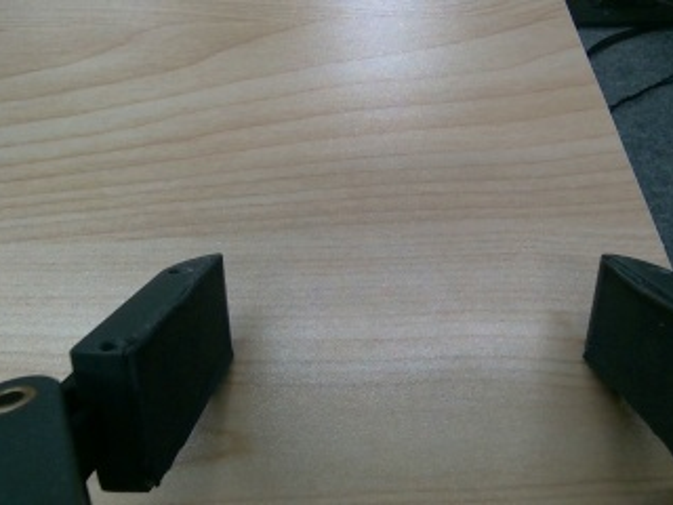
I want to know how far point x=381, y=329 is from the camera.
Around 10.3 cm.
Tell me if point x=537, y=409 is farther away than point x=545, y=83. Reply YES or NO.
NO
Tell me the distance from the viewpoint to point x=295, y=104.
Point x=295, y=104 sits about 13.9 cm away.
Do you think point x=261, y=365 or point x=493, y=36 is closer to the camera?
Point x=261, y=365 is closer.
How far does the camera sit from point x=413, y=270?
11.0 cm, roughly.
